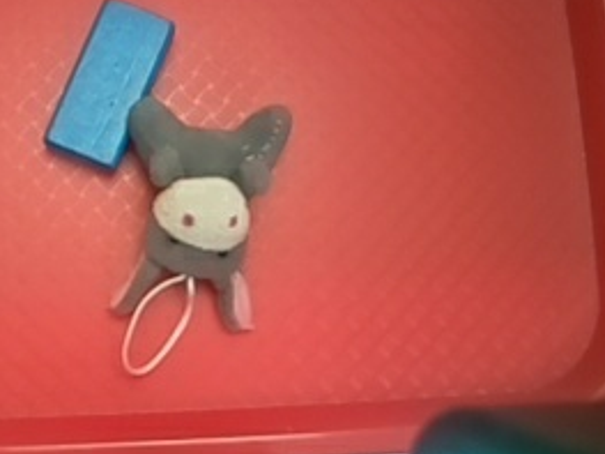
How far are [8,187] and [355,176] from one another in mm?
134

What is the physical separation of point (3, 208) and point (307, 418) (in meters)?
0.138

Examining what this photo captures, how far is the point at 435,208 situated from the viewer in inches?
12.33

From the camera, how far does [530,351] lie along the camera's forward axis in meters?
0.315

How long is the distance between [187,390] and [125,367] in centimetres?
2.5

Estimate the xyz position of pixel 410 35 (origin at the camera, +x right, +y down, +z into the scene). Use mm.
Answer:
(43, -76, 320)

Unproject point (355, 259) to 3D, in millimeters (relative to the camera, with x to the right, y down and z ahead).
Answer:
(21, 12, 303)

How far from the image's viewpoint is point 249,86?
30.1 cm

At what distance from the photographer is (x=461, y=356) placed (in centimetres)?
30.8

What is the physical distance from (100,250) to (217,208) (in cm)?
5.0

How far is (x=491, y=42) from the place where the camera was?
1.074 ft

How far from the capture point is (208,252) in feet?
0.887

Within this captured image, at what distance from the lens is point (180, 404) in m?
0.281

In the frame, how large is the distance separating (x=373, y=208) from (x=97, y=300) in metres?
0.112

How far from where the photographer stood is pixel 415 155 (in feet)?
1.029

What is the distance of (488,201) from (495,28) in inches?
2.79

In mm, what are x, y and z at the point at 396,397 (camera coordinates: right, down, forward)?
(36, 65, 300)

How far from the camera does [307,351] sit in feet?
0.965
